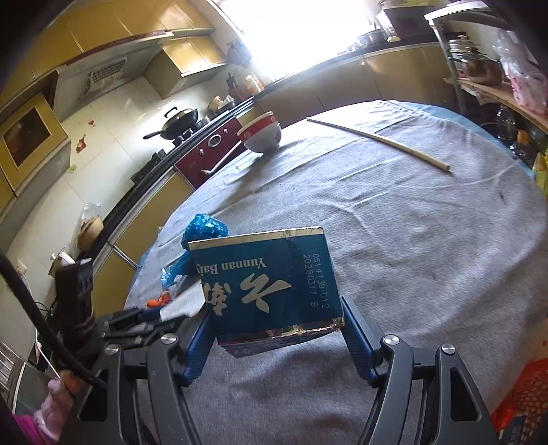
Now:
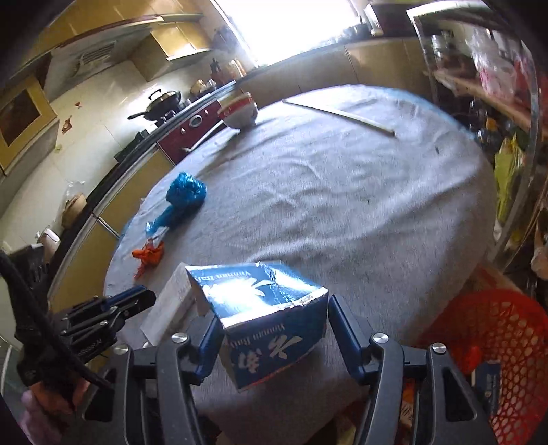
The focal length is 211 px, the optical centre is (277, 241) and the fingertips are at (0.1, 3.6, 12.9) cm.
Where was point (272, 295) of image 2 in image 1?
out of view
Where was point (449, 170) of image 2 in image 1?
[519, 229]
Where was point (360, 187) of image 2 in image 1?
[422, 252]
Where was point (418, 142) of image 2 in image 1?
[478, 183]
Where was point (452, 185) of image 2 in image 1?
[526, 254]
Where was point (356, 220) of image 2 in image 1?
[421, 307]
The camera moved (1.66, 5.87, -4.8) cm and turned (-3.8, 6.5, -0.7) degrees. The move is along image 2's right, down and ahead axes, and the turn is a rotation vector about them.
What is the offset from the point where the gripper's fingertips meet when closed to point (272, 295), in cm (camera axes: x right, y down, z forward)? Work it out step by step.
Same point in image 1: out of view, so can't triangulate
Depth by eye ≈ 11.0 cm
Right of the camera = (x − centre x) × depth ÷ focal length = (272 − 277) × 11.0 ÷ 211 = -0.3 cm
Down from the camera = (y − centre y) × depth ÷ focal length = (295 − 241) × 11.0 ÷ 211 = 2.8 cm
From the fingertips = (right, down, depth) − fingertips = (-0.3, 2.8, 11.0) − (0.1, 3.6, 12.9) = (-0.4, -0.8, -1.9) cm
Would the fingertips close on that exact spot? maybe
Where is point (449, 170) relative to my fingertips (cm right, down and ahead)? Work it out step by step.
Same point in image 1: (519, 229)
Lens distortion: too large to triangulate
Depth by eye ≈ 15.3 cm
Right of the camera ≈ 17.6 cm
Down from the camera ≈ -7.3 cm
From the fingertips = (right, down, depth) − fingertips = (17.6, -7.3, 15.3) − (0.1, 3.6, 12.9) = (17.5, -10.9, 2.4) cm
Would the fingertips close on that exact spot? no
